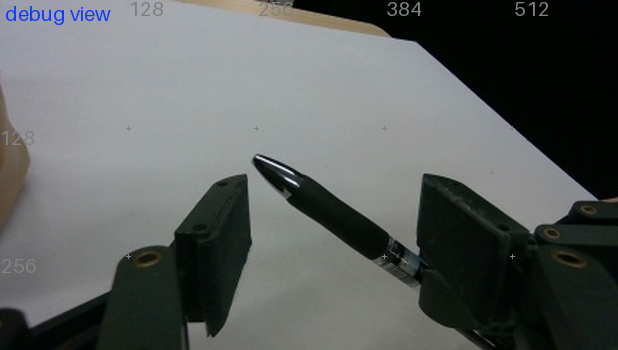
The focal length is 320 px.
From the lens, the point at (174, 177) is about 188 millimeters away.
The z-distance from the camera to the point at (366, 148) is 290 millimeters.
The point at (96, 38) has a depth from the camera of 245 millimeters.
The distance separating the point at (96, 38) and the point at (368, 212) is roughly 249 millimeters.
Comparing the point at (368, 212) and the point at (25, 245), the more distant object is the point at (368, 212).
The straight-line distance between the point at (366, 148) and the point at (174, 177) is 171 millimeters.
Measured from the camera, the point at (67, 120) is 185 millimeters away.
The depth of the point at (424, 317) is 190 millimeters.
